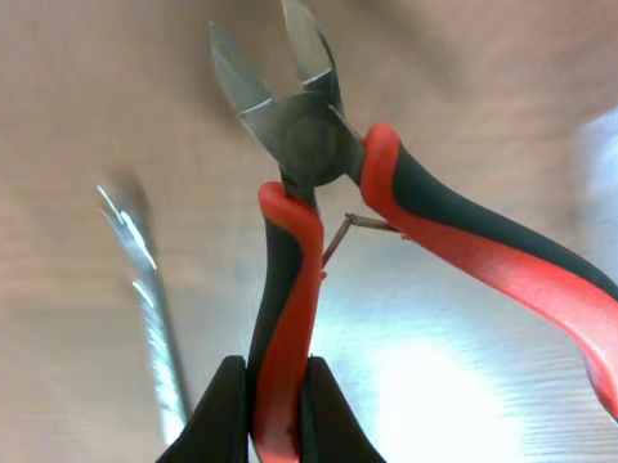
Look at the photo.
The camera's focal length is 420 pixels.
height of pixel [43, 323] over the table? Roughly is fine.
0 centimeters.
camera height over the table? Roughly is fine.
21 centimeters.
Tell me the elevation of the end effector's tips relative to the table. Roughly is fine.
12 centimeters.
